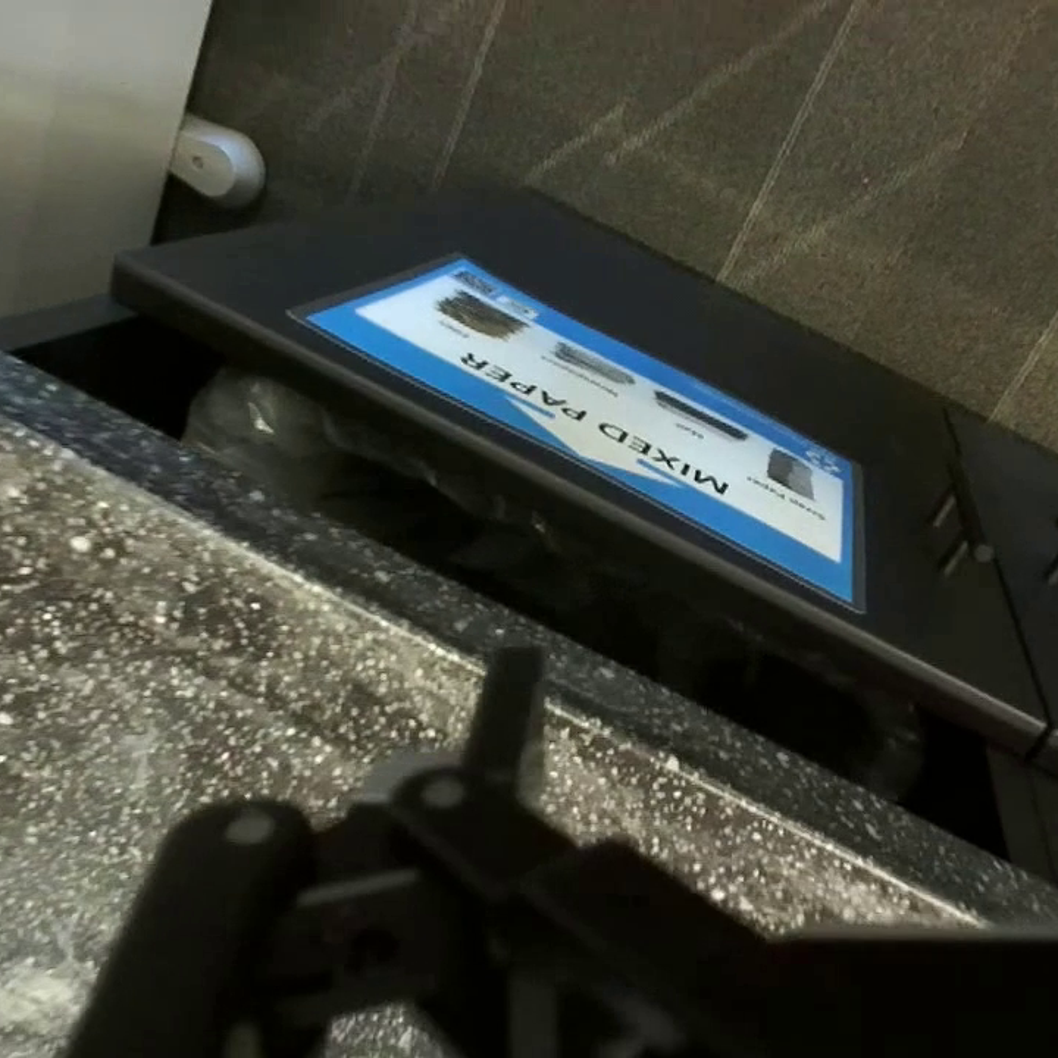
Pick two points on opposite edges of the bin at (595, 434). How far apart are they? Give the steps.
Physical span ≈ 44.5 cm
Edges: (248, 229), (1006, 601)
Apparent span = √((1006 − 248)² + (601 − 229)²) = 844 px
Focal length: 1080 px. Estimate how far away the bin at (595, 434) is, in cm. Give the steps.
Depth = focal length × physical span ÷ apparent span = 1080 × 44.5 ÷ 844 = 56.9 cm
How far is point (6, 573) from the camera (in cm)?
31.1
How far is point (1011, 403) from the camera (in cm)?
105.8
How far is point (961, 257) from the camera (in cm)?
101.9
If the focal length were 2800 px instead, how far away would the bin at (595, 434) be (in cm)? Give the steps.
Depth = focal length × physical span ÷ apparent span = 2800 × 44.5 ÷ 844 = 147.6 cm
